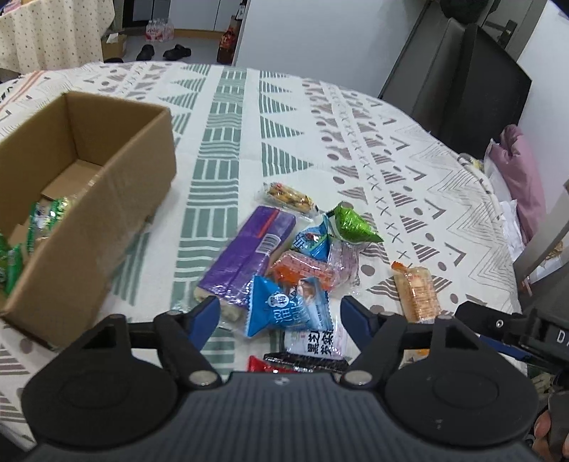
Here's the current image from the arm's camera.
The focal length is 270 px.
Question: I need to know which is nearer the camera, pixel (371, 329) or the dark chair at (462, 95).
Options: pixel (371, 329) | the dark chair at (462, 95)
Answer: pixel (371, 329)

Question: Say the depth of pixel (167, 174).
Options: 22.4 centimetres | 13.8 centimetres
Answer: 22.4 centimetres

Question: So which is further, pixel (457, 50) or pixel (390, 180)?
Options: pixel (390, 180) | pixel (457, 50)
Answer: pixel (457, 50)

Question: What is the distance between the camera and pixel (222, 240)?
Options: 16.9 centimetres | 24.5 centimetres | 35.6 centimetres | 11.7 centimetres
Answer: 24.5 centimetres

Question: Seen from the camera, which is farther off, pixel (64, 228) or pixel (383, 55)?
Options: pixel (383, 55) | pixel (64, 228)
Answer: pixel (383, 55)

